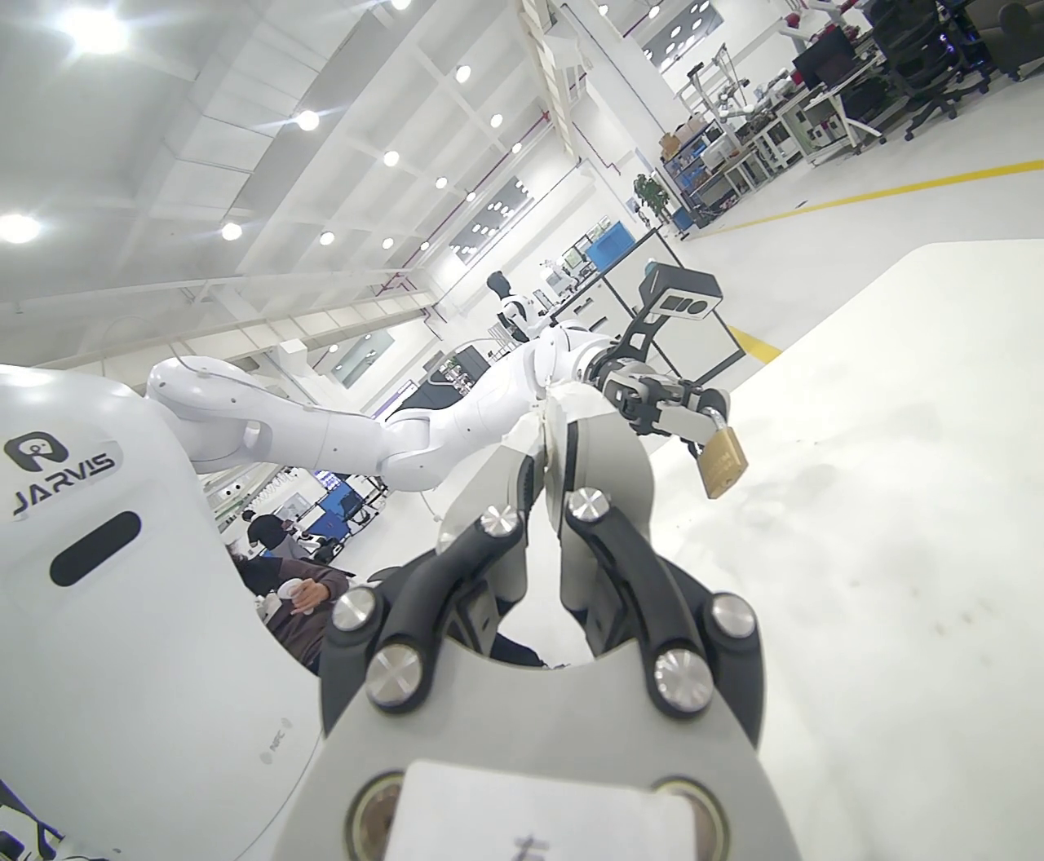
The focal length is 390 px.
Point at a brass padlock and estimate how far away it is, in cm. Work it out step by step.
Position in the image: (723, 461)
Edge pixels: (697, 457), (739, 444)
Apparent span = √((739 - 697)² + (457 - 444)²) = 44 px
Real span ≈ 3.3 cm
Distance = focal length × real span / apparent span = 390 × 3.3 / 44 = 29.2 cm
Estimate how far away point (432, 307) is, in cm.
622.6
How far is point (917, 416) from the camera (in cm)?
35.0
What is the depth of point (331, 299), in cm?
645.5
